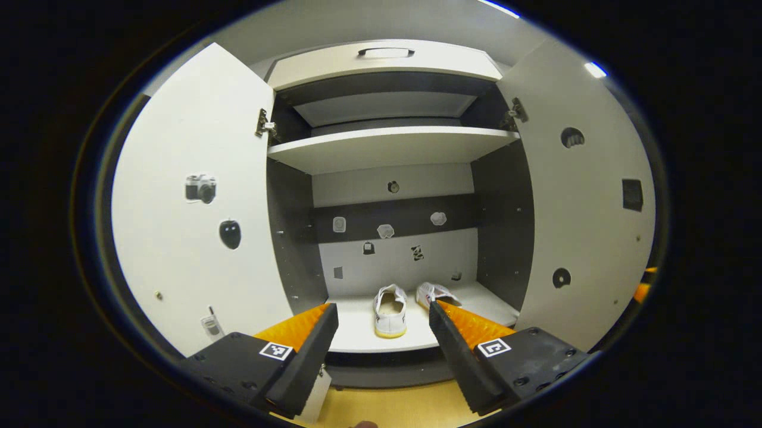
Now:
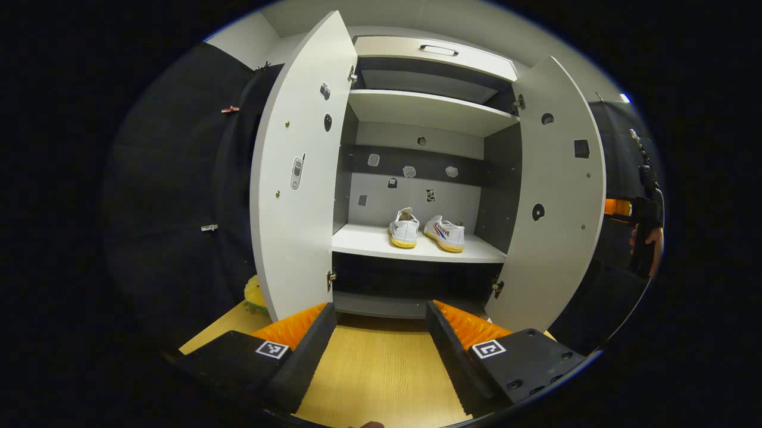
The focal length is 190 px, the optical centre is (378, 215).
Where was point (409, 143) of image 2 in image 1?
[378, 193]
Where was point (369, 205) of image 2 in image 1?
[348, 276]
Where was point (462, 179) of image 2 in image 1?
[452, 225]
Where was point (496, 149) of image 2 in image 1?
[489, 175]
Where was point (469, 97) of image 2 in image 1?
[441, 112]
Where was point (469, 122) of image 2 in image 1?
[448, 150]
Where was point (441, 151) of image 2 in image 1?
[419, 195]
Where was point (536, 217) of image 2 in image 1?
[558, 284]
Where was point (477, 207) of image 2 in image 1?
[476, 253]
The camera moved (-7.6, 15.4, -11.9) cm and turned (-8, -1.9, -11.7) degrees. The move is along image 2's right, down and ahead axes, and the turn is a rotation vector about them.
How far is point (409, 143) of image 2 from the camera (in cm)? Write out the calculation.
Match in image 1: (378, 193)
Lens distortion: too large to triangulate
Depth by eye ~ 64.9 cm
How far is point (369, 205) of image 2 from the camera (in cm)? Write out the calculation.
Match in image 1: (348, 276)
Lens distortion: too large to triangulate
Depth by eye ~ 69.5 cm
